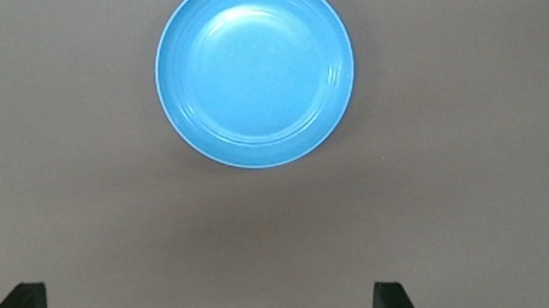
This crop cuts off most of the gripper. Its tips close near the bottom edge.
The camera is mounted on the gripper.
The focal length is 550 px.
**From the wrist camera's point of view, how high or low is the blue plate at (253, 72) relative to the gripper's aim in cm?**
Offset is 4.1 cm up.

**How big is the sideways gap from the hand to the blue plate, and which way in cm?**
I'd say 1.6 cm right.

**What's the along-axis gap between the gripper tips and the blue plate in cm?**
40.8 cm in the pointing direction.

